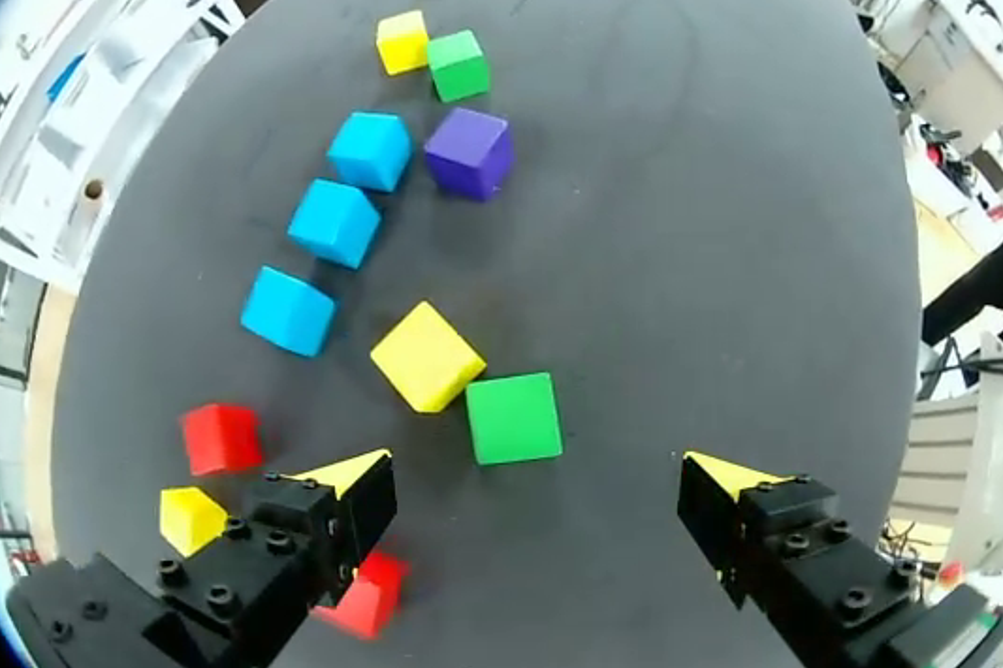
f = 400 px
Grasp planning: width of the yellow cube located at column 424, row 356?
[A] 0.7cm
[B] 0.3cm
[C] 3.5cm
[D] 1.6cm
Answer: C
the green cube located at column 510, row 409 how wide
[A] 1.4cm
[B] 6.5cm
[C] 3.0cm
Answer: C
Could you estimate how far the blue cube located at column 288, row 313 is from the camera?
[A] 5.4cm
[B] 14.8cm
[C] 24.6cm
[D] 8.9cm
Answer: B
